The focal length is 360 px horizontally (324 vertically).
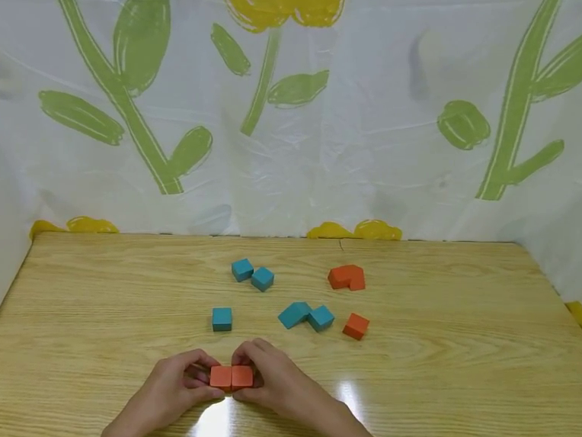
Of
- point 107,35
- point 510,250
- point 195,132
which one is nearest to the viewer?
point 107,35

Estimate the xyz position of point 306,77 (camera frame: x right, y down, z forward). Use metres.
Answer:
(0.020, -0.205, 0.475)

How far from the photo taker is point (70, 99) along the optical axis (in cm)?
48.1

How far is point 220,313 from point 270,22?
1.512ft

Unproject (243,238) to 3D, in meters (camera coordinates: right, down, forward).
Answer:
(-0.098, 0.045, 0.723)

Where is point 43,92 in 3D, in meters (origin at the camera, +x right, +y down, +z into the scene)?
(-0.348, -0.197, 0.468)

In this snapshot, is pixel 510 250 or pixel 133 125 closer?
pixel 133 125

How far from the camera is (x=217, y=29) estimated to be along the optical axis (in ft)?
1.46

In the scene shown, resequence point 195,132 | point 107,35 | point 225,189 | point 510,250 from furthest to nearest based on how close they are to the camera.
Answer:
point 510,250
point 225,189
point 195,132
point 107,35

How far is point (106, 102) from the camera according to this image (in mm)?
486

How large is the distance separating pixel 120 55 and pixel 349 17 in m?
0.29

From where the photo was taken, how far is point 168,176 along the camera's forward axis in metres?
0.58

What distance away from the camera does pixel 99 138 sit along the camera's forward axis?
1.733 ft

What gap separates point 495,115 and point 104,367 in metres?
0.72

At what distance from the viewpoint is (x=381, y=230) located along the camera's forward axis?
742 millimetres

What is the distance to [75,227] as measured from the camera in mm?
674

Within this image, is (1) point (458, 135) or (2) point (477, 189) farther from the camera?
(2) point (477, 189)

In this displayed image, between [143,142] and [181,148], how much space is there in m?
0.06

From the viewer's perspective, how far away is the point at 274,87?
48.4cm

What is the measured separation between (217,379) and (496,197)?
23.40 inches

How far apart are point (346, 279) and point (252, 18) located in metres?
0.47

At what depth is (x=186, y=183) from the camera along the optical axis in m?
0.61
